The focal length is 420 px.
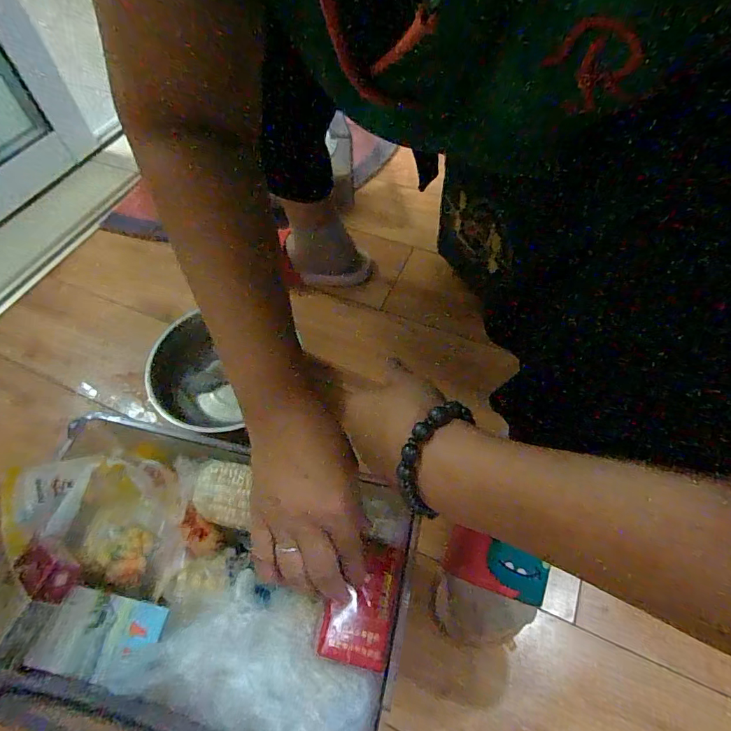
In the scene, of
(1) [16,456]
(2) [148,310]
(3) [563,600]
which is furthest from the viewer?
(2) [148,310]

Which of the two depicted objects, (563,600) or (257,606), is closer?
(257,606)

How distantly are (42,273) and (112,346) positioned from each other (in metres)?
0.234

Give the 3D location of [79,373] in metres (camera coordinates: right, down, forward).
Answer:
(-0.447, 0.013, 0.637)

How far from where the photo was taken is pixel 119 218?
0.785 m

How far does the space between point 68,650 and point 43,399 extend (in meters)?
0.448

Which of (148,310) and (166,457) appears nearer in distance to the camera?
(166,457)

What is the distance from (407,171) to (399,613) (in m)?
0.815

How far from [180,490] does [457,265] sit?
49.1cm

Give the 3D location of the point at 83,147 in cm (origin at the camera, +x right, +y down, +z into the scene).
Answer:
(-60.2, -46.4, 88.4)

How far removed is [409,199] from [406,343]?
326mm

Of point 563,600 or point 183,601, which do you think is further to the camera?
point 563,600

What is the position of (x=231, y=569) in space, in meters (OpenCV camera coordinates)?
(-0.113, 0.170, 0.344)

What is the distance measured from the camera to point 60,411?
1.967 ft

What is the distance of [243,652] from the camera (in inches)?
11.33

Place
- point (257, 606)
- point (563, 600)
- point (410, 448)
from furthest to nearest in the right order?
point (563, 600)
point (257, 606)
point (410, 448)

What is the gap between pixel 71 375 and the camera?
0.634 m

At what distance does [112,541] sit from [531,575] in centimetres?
40.0

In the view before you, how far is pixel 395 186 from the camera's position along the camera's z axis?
2.880ft

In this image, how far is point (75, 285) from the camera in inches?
28.73

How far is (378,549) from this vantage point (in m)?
0.337

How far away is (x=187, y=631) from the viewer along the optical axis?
287 millimetres

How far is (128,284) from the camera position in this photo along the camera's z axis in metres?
0.727
